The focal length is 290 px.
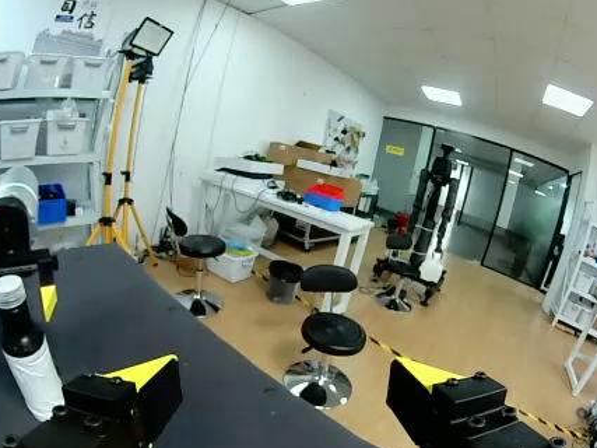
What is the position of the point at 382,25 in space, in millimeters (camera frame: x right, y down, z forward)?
(799, -1907, 2264)

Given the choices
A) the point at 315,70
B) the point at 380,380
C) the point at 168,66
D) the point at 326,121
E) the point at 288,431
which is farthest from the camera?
the point at 326,121

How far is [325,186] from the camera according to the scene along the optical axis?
7.134ft

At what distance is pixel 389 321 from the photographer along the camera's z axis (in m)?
2.20

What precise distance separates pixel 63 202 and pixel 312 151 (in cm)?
257.8

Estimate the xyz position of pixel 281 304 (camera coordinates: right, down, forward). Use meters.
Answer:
(-0.126, 0.603, 2.159)

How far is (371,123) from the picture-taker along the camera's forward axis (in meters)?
5.06

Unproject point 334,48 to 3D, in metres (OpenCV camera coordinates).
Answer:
(0.461, -2.196, 3.181)

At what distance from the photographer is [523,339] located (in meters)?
2.12

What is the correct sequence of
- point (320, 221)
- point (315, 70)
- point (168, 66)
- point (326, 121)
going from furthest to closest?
point (326, 121)
point (315, 70)
point (168, 66)
point (320, 221)

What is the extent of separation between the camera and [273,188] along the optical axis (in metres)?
2.41

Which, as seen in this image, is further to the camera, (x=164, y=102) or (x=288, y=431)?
(x=164, y=102)

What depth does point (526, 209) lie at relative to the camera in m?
3.89

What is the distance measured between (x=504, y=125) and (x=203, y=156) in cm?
442.1

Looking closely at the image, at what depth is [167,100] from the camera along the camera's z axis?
227.6 cm

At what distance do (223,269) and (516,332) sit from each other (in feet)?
9.75

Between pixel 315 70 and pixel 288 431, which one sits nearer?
pixel 288 431

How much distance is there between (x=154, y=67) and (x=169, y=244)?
1679 millimetres

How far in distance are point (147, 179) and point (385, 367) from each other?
2430 mm

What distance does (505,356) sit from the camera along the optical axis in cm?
182.7

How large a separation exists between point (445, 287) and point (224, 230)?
8.550 ft

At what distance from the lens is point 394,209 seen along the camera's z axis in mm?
5378
